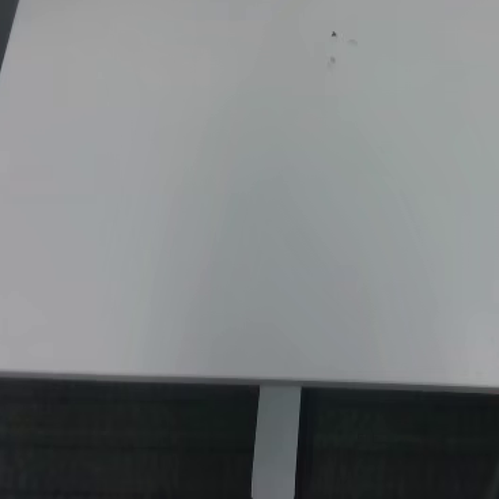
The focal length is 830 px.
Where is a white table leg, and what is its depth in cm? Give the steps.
Location: (273, 465)
Edge pixels: (254, 441), (297, 443)
Size in pixels = √((297 - 254)² + (443 - 441)²) = 43 px
Real size ≈ 6.6 cm
Distance = focal length · real size / size in pixels = 830 · 6.6 / 43 = 127.4 cm
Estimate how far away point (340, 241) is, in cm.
50.7
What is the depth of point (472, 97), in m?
0.552
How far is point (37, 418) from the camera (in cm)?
131.6
